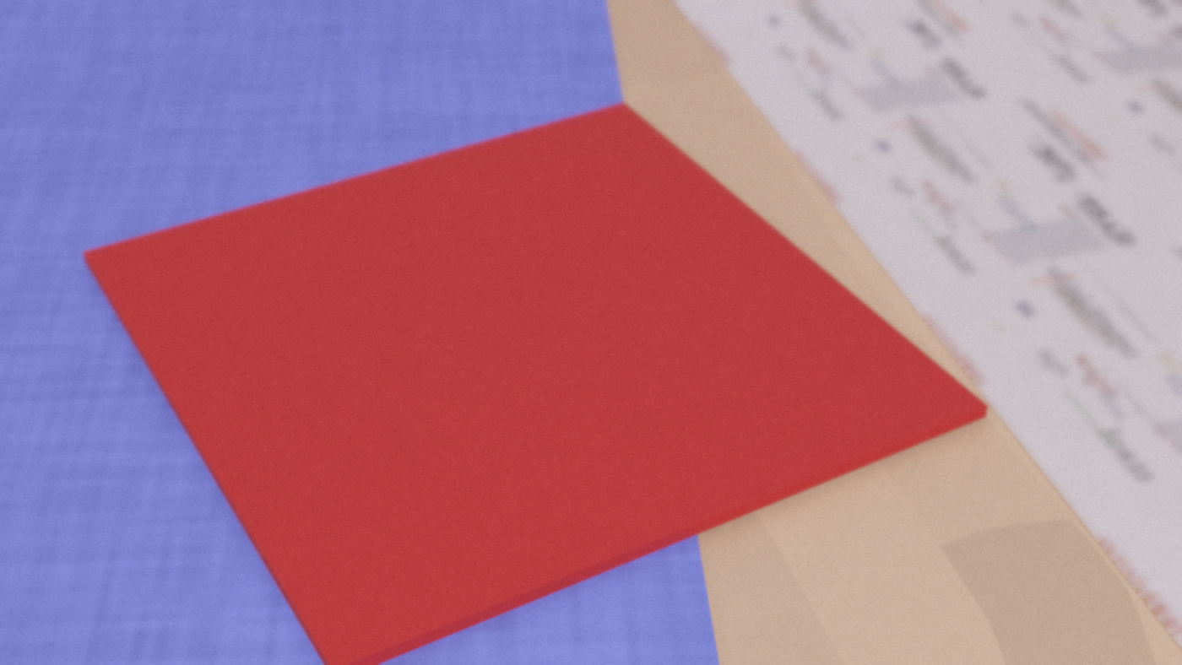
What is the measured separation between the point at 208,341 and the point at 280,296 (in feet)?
0.049

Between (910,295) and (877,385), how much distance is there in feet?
4.232

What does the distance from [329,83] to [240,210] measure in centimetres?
5.0

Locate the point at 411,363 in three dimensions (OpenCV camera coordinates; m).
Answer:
(-0.027, 0.005, 0.251)

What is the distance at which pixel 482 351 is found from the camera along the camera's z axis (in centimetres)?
25.3

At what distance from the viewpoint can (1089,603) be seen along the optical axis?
21.7 cm

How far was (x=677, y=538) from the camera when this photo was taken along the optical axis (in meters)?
0.224

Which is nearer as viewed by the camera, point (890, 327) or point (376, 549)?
point (376, 549)

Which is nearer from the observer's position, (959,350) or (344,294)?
(344,294)

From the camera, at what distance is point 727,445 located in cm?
23.7

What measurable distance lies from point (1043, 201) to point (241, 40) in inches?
55.30

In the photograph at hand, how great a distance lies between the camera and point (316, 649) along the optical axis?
0.681 ft

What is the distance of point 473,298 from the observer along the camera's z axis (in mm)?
264

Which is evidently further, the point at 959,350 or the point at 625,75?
the point at 959,350

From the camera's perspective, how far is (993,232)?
1.598 meters

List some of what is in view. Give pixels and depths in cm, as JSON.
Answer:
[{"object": "tile", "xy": [507, 373], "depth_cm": 24.9}]

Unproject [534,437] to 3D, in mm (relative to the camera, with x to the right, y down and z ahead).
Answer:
(-8, 15, 238)

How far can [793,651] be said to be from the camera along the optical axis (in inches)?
8.25
